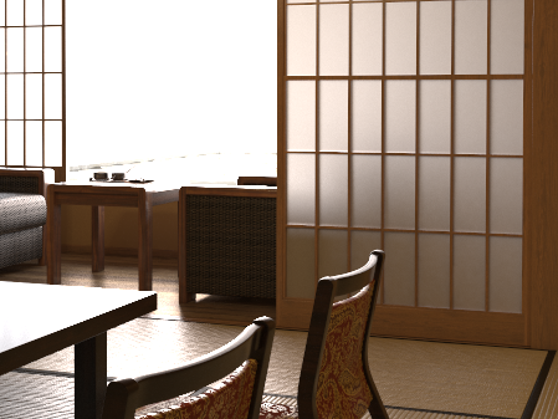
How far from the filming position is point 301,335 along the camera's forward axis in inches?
171

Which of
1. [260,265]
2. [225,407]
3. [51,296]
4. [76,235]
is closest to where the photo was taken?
[225,407]

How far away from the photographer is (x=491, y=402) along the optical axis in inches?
134

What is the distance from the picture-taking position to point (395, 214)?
7323 millimetres

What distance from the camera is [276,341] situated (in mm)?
4225

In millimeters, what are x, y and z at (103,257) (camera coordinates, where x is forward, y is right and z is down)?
(5904, -940, 259)

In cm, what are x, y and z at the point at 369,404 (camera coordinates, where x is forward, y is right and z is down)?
(272, 22, 47)

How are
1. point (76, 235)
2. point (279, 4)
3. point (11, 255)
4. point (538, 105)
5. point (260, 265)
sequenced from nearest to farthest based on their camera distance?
1. point (538, 105)
2. point (279, 4)
3. point (260, 265)
4. point (11, 255)
5. point (76, 235)

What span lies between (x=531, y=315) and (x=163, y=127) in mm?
9267

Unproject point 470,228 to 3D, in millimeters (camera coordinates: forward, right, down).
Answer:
(7311, 1248, 116)

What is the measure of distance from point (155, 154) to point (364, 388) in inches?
332

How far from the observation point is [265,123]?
41.4 ft

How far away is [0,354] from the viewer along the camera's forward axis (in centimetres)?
241

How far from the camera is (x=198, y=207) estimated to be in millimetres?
4909

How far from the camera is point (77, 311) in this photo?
2.89m

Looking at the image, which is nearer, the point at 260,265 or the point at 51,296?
the point at 51,296

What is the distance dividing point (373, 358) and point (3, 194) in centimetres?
262

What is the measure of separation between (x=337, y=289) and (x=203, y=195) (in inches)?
104

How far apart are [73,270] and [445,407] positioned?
9.88 ft

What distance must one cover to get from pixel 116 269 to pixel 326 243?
4.98ft

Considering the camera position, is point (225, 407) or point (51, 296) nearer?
point (225, 407)

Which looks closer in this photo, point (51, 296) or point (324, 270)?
point (51, 296)

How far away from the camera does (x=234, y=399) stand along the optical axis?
1740 millimetres
